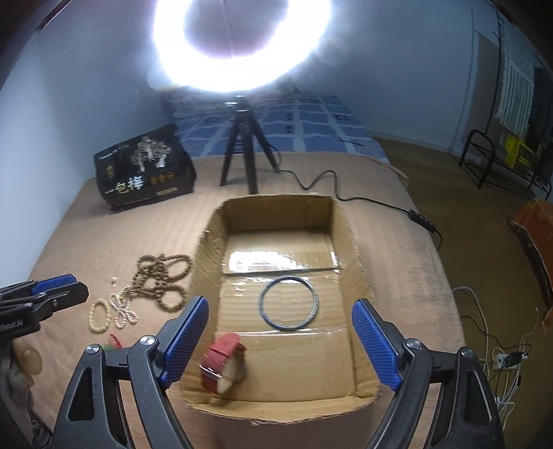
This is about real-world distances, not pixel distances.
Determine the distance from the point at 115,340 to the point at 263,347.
That's roughly 21.6 cm.

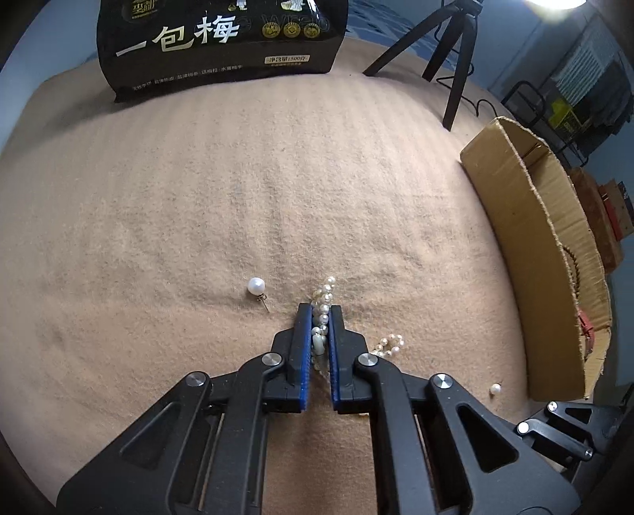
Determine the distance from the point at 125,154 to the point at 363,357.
That's roughly 20.0 cm.

